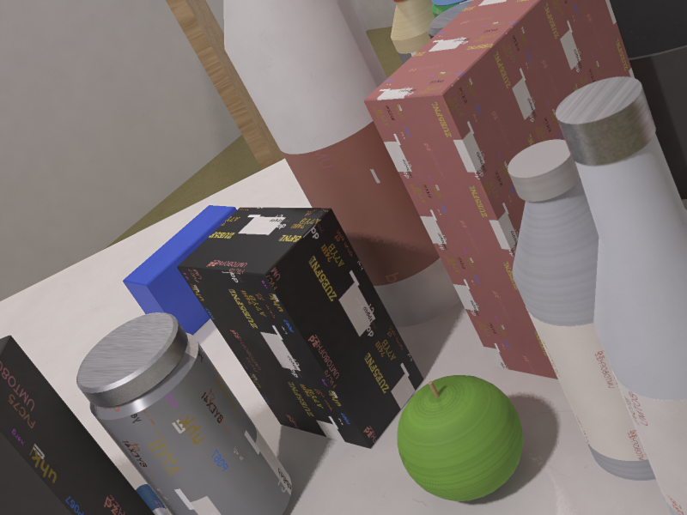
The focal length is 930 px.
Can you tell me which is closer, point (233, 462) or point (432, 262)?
point (233, 462)

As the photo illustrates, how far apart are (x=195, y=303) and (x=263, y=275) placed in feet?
1.003

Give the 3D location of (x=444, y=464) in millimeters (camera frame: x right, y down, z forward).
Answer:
(52, 108, 483)

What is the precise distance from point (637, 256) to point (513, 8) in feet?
0.761

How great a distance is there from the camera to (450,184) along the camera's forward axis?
0.508m

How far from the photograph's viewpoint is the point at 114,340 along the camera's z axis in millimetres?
542

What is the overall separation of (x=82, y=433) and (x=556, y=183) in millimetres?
302

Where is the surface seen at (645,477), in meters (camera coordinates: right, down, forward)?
(0.154, 0.112, 0.474)

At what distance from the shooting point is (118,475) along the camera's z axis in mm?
548

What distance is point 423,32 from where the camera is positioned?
0.878m

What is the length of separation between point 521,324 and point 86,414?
413mm

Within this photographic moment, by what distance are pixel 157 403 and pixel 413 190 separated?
18.6cm

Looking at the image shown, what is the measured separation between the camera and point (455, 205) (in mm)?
517

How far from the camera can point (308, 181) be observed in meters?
0.632

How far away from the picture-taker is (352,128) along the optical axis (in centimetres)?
60.2

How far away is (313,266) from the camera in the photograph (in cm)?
54.8

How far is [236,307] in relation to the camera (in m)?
0.572

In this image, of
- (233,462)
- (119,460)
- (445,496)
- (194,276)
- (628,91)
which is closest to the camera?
(628,91)

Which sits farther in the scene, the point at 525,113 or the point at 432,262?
the point at 432,262

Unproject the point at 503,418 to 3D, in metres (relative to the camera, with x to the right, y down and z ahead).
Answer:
(0.084, 0.085, 0.490)

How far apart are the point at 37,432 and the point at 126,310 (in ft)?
1.430

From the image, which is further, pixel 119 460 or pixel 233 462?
pixel 119 460

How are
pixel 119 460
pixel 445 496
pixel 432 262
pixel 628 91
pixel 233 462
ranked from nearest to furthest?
pixel 628 91, pixel 445 496, pixel 233 462, pixel 432 262, pixel 119 460
